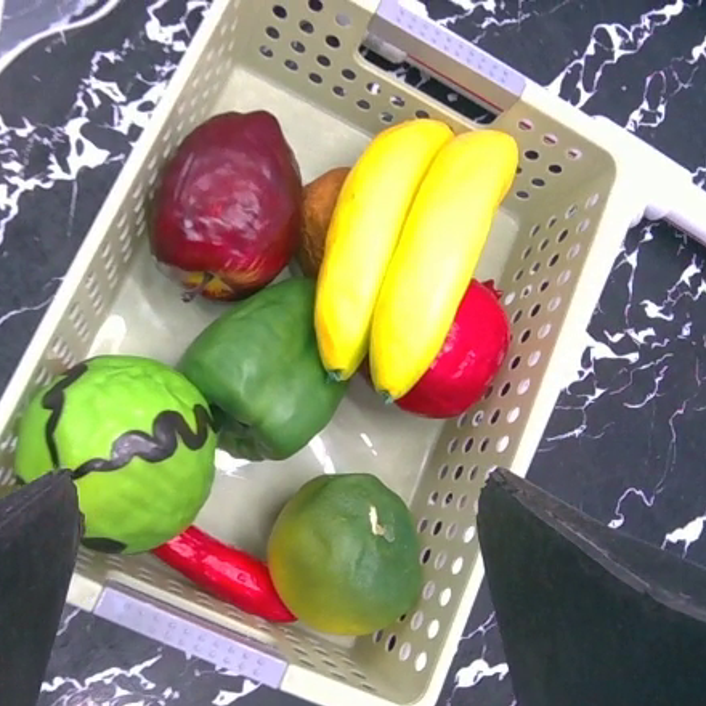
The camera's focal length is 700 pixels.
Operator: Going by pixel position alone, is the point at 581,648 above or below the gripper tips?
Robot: below
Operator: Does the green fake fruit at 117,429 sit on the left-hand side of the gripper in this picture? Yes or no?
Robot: yes
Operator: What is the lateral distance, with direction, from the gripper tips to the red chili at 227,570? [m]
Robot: 0.019m to the left
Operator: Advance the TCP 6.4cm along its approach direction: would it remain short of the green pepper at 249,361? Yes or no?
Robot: yes
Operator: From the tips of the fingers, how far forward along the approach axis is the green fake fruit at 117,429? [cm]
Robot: about 6.9cm
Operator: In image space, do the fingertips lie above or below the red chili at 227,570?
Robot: above
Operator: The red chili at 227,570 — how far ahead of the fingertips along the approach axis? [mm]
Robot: about 63mm
